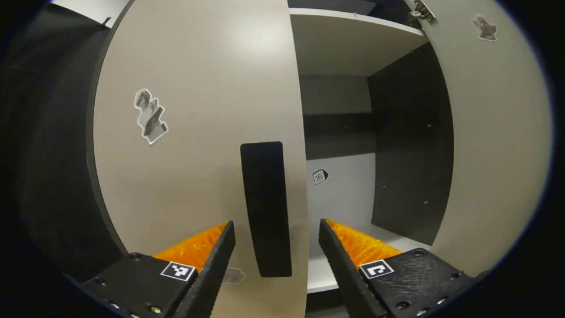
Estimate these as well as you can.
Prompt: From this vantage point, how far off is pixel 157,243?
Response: 0.166 meters

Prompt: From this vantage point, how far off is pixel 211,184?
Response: 0.162 meters

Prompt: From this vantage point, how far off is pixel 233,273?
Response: 0.176 meters

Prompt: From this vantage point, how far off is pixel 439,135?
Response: 0.219 meters

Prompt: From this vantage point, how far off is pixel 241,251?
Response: 0.173 meters

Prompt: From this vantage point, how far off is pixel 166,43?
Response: 0.137 meters

